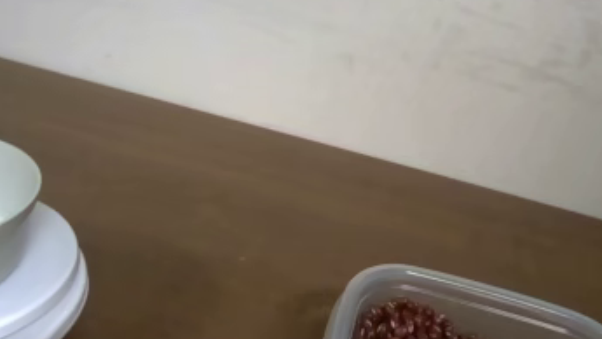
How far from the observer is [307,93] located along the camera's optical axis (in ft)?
2.07

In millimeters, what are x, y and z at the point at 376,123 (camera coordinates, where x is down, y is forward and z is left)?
(-50, 627, -84)

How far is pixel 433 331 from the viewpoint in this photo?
0.29 metres

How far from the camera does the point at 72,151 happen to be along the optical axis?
518mm

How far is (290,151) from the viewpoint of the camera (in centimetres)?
60.8

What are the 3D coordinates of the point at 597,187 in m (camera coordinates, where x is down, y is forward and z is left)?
(0.020, 0.600, -0.328)

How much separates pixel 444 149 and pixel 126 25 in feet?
1.24

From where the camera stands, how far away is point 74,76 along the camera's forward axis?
0.68 m

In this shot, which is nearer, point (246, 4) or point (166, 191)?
point (166, 191)

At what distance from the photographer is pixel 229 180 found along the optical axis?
521 millimetres

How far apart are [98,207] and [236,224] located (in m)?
0.10

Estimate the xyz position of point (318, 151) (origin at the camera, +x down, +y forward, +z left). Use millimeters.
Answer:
(-19, 622, -20)

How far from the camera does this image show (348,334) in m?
0.26

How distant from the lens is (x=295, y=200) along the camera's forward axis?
1.683 ft

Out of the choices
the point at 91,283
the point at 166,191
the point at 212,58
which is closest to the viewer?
the point at 91,283

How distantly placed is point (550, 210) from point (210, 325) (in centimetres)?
41.9

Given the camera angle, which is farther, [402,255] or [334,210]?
[334,210]

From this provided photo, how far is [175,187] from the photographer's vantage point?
49.3cm

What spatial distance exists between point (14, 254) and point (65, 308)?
4.0 centimetres

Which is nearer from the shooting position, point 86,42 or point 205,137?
point 205,137

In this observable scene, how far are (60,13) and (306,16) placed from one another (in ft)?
0.92

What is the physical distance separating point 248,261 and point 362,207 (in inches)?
5.74

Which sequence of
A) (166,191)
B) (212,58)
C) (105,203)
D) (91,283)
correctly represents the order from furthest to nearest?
(212,58) → (166,191) → (105,203) → (91,283)
